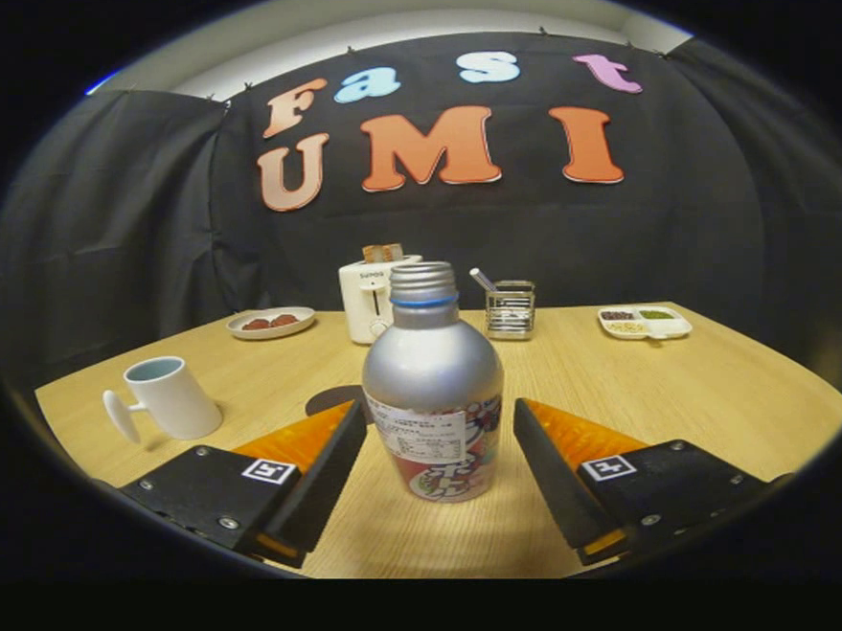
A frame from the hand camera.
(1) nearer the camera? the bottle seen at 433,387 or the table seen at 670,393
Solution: the bottle
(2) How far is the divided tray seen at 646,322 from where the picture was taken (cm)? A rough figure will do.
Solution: 47 cm
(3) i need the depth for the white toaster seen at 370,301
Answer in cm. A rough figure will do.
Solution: 53 cm
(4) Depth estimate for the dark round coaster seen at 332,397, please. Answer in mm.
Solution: 361 mm
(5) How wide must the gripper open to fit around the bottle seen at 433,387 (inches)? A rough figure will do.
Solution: 3 in
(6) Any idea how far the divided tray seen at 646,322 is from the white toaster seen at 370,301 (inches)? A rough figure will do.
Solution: 20 in
